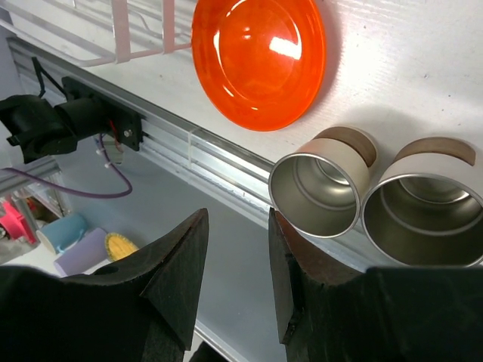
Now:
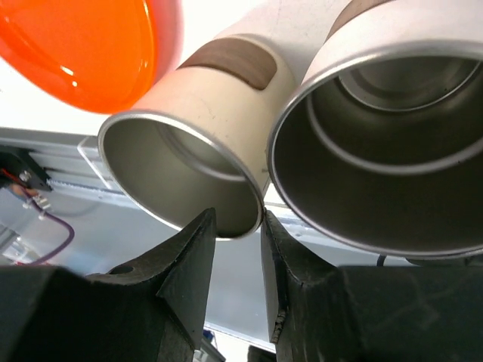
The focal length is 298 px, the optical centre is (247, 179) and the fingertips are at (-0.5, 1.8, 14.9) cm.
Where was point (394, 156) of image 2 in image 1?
[415, 223]
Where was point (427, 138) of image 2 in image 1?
[433, 220]
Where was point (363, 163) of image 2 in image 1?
[399, 221]
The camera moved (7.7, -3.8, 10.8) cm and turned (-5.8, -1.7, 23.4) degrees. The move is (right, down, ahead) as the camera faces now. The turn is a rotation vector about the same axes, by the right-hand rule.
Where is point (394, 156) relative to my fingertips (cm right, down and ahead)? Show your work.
Same point in image 1: (415, 223)
Lens distortion: small
With the camera's turn undone = (415, 223) rotated by (5.8, 1.7, -23.4) degrees = (425, 121)
Parallax in y = 121 - 156 = -35 px
Pixels from centre = 121 - 179 = -58 px
Depth = (focal length · move down - pixels from centre · move ahead) / parallax = (298 · (-3.8) - (-58) · 10.8) / (-35) = (-1132.4 - (-626.4)) / (-35) = -506 / (-35) = 14.5 cm
Right of the camera = (x - centre x) · depth / focal length = (394 - 247) · 14.5 / 298 = 7.2 cm
Down from the camera = (y - centre y) · depth / focal length = (156 - 179) · 14.5 / 298 = -1.1 cm
Offset = (right, down, depth) - fingertips = (7.2, -1.1, 14.5) - (-0.5, 1.8, 14.9) = (7.7, -2.9, -0.4) cm
Between the fingers? no
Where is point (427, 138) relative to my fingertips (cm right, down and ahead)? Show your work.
Same point in image 1: (433, 220)
Lens distortion: small
With the camera's turn undone = (433, 220) rotated by (5.8, 1.7, -23.4) degrees = (441, 110)
Parallax in y = 110 - 138 = -28 px
Pixels from centre = 110 - 179 = -69 px
Depth = (focal length · move down - pixels from centre · move ahead) / parallax = (298 · (-3.8) - (-69) · 10.8) / (-28) = (-1132.4 - (-745.2)) / (-28) = -387.2 / (-28) = 13.8 cm
Right of the camera = (x - centre x) · depth / focal length = (427 - 247) · 13.8 / 298 = 8.3 cm
Down from the camera = (y - centre y) · depth / focal length = (138 - 179) · 13.8 / 298 = -1.9 cm
Offset = (right, down, depth) - fingertips = (8.3, -1.9, 13.8) - (-0.5, 1.8, 14.9) = (8.8, -3.7, -1.1) cm
Between the fingers? no
